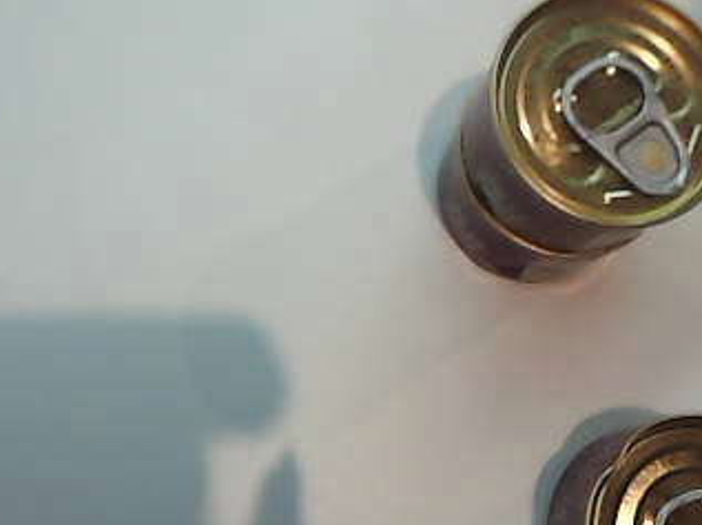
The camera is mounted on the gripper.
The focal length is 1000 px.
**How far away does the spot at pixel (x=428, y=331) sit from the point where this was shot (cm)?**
Close to 26.5 cm.

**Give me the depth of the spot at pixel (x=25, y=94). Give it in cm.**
27.4 cm, roughly.

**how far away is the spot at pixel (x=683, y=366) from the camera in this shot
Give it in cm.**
26.8 cm from the camera.

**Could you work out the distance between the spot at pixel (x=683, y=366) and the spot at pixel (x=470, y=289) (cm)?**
Best guess: 6.1 cm.

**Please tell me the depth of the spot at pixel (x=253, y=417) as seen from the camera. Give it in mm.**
Around 257 mm.

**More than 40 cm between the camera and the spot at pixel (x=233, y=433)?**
no

